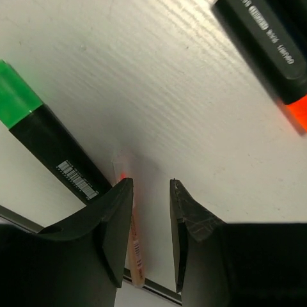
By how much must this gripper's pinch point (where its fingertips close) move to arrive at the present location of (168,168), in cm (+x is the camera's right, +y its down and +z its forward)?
(1.2, -0.8, 2.9)

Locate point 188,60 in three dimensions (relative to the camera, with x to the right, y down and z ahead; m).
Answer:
(0.021, -0.056, 0.151)

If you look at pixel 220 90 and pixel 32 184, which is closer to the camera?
pixel 220 90

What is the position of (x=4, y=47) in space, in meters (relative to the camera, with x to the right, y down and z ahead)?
(-0.087, -0.062, 0.149)

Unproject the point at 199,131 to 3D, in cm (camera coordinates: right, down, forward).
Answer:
(3.1, -1.5, 16.8)

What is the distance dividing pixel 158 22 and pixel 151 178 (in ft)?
0.330

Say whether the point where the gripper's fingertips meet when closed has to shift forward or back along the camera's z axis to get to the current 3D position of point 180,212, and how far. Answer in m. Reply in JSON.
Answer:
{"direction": "back", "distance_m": 0.057}

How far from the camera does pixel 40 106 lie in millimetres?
152

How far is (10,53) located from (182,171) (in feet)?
0.432

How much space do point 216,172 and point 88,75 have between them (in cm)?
10.9

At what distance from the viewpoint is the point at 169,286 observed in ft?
0.733

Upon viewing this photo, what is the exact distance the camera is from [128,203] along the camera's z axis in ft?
0.426

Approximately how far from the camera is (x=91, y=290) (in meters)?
0.069

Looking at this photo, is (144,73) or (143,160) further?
(143,160)

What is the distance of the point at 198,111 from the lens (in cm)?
16.3

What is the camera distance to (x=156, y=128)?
0.167m

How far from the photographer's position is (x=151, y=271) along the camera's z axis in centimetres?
21.7

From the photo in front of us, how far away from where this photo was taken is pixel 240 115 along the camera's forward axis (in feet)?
0.539

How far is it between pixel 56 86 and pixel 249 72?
0.394 ft

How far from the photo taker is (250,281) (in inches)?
1.14

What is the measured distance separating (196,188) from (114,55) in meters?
0.107

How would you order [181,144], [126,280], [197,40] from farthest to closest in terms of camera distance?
1. [126,280]
2. [181,144]
3. [197,40]

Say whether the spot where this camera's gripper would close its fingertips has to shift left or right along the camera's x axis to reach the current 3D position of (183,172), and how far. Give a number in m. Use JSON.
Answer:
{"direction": "right", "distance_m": 0.023}

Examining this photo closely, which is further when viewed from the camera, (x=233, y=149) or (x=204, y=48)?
(x=233, y=149)

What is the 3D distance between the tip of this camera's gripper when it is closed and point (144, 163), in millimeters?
30

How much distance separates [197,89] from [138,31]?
0.049 m

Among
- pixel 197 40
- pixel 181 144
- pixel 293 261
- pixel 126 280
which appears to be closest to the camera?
pixel 293 261
